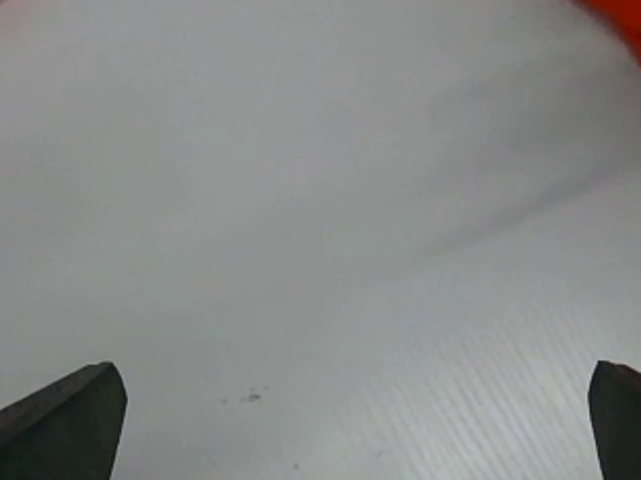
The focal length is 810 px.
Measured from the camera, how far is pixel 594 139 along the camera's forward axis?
1.232ft

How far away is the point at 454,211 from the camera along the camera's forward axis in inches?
14.34

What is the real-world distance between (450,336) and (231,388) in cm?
9.6

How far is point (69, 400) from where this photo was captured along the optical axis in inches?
4.95

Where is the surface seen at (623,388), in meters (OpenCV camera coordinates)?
(0.050, 0.025, 0.131)

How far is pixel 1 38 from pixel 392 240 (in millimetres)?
206

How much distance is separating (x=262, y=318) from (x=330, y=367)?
3.6 centimetres

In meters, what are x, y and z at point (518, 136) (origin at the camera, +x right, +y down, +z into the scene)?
(0.092, -0.048, 0.376)

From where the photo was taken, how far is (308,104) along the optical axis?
0.38 meters

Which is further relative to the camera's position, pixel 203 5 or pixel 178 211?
pixel 203 5

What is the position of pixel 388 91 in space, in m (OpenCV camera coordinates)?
(0.032, -0.069, 0.383)

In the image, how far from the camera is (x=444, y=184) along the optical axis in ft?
1.21

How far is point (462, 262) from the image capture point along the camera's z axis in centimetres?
35.7

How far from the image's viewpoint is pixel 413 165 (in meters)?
0.37

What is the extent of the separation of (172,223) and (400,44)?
5.43 inches

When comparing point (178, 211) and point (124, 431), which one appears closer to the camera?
point (124, 431)

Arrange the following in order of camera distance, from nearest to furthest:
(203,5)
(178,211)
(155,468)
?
(155,468) → (178,211) → (203,5)

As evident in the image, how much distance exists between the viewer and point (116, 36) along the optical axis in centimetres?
39.1

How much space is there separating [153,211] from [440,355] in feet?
0.46

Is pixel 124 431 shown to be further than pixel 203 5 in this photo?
No

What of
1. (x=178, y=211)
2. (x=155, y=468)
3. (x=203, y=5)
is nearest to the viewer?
(x=155, y=468)

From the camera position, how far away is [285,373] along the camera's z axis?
34.1 cm

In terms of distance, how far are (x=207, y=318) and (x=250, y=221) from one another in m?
0.05
